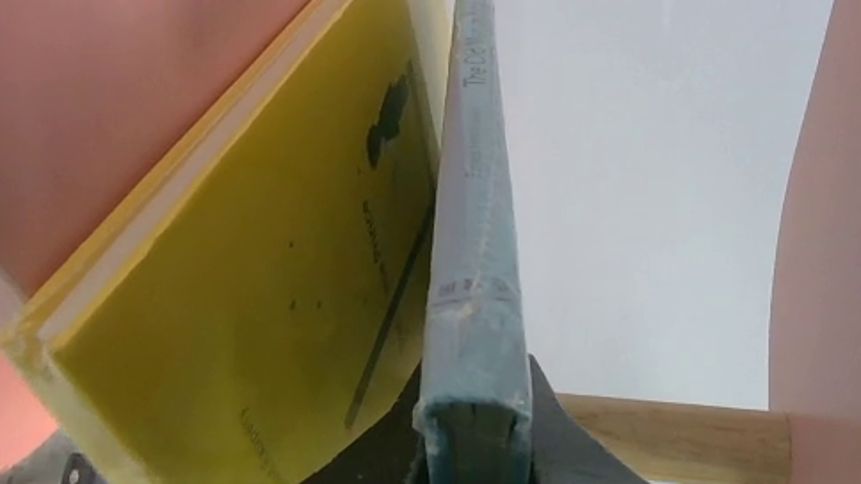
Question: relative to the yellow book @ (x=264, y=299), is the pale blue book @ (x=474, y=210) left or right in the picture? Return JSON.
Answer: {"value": "right"}

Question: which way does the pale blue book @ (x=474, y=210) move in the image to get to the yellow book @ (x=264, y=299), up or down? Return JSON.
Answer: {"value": "down"}

